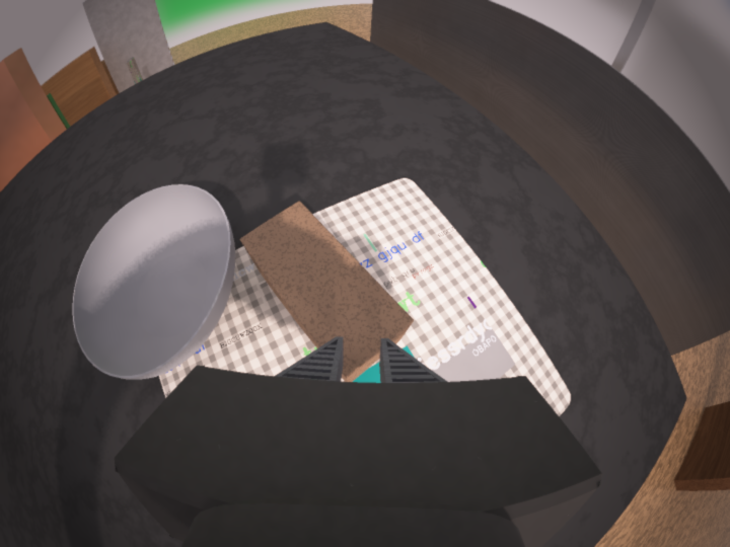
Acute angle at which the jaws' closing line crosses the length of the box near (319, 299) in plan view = 47 deg
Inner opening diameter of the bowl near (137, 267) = 169 millimeters
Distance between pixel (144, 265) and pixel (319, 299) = 205 millimeters
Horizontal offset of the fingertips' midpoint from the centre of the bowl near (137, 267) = 185 millimeters
